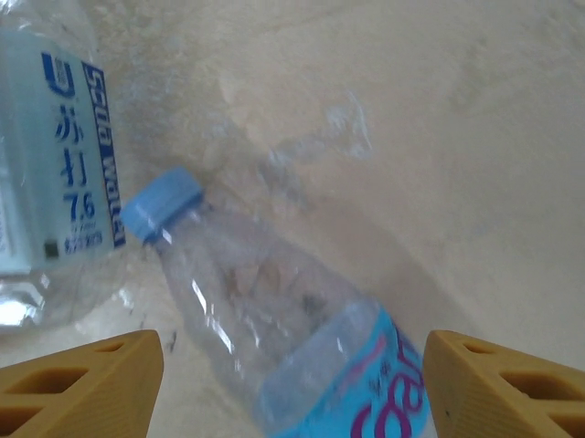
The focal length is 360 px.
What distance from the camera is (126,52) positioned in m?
0.16

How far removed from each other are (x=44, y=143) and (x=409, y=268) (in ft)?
0.52

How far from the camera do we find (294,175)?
0.556 ft

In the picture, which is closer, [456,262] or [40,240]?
[40,240]

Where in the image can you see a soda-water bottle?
[55, 182]

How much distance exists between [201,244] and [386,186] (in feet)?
0.30

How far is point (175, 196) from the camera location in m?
0.13

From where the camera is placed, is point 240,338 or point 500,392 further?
point 240,338

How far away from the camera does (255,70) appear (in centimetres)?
16.3

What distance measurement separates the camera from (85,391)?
63mm

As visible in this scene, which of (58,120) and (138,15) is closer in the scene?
(58,120)

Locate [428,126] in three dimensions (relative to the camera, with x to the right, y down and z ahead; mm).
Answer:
(65, -43, 169)

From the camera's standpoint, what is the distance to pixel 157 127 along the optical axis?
16.5 cm

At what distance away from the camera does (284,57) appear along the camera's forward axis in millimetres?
163

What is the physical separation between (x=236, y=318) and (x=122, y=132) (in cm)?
10.3

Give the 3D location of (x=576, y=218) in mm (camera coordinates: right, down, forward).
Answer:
(142, 1, 177)

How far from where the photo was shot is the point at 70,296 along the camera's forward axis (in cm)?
13.0

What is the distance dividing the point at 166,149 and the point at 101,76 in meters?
0.04
